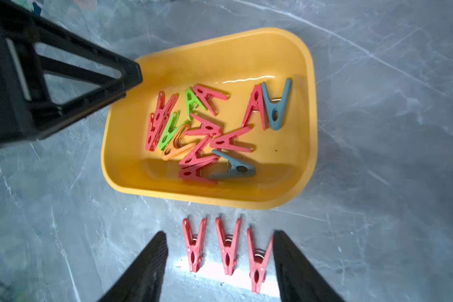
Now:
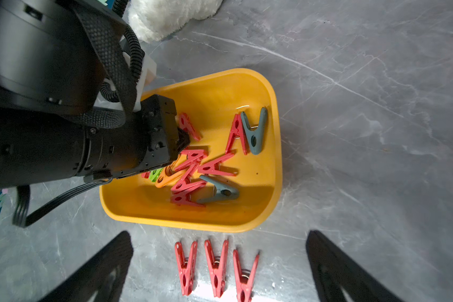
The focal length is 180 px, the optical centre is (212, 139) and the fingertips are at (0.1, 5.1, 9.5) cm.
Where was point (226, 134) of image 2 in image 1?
[243, 106]
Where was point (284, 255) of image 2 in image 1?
[303, 236]
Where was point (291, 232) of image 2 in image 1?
[312, 212]
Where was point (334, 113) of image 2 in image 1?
[367, 88]
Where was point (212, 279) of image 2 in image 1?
[223, 258]
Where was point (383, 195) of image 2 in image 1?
[418, 179]
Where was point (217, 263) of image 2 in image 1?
[228, 241]
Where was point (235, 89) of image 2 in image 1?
[258, 56]
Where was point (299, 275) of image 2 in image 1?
[318, 257]
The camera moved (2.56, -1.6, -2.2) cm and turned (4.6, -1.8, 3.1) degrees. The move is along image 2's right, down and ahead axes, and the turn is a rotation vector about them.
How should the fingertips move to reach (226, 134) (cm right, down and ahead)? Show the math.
In image 1: (243, 106)
Lens distortion: small
With the camera's turn undone = (243, 106) rotated by (-4.6, 1.8, -3.1) degrees = (247, 119)
Shift in x = 247 - 226 = 21 px
Pixels from centre = 247 - 212 = 35 px
Depth = (focal length * move right - pixels from centre * move ahead) / shift = (180 * 2.56 - 35 * (-2.2)) / 21 = (460.8 - (-77)) / 21 = 537.8 / 21 = 25.6 cm
Right of the camera = (x - centre x) * depth / focal length = (226 - 212) * 25.6 / 180 = 2.0 cm
Down from the camera = (y - centre y) * depth / focal length = (134 - 139) * 25.6 / 180 = -0.7 cm
From the fingertips = (right, down, depth) - fingertips = (2.0, -0.7, 25.6) - (0.1, 5.1, 9.5) = (1.9, -5.8, 16.1) cm
Between the fingers? no
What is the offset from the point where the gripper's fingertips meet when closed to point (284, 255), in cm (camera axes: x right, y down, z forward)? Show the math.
In image 1: (303, 236)
Lens distortion: small
With the camera's turn undone = (303, 236) rotated by (-4.6, 1.8, -3.1) degrees = (321, 252)
Shift in x = 321 - 284 = 37 px
Pixels from centre = 321 - 212 = 109 px
Depth = (focal length * move right - pixels from centre * move ahead) / shift = (180 * 2.56 - 109 * (-2.2)) / 37 = (460.8 - (-239.8)) / 37 = 700.6 / 37 = 18.9 cm
Right of the camera ≈ 7.5 cm
Down from the camera ≈ 11.5 cm
From the fingertips = (right, down, depth) - fingertips = (7.5, 11.5, 18.9) - (0.1, 5.1, 9.5) = (7.4, 6.4, 9.4) cm
Between the fingers? no
